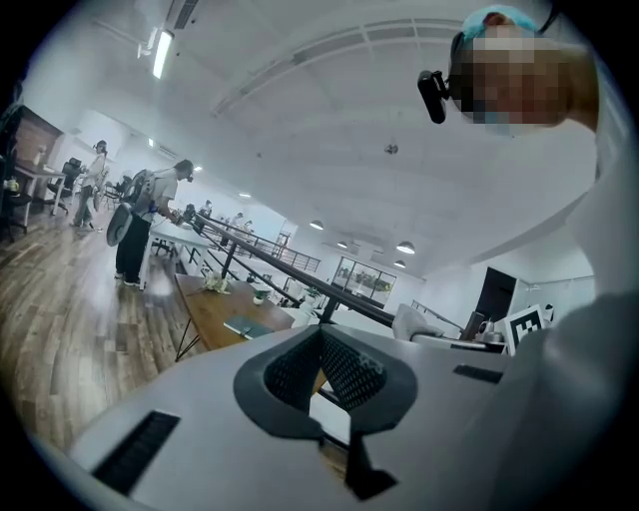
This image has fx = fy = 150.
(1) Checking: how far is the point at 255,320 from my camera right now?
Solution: 0.72 meters
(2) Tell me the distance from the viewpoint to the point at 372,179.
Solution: 3.28 meters
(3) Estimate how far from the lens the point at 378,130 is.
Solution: 2.06 meters
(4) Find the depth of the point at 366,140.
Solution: 2.36 meters
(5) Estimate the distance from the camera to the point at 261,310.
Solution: 0.85 meters
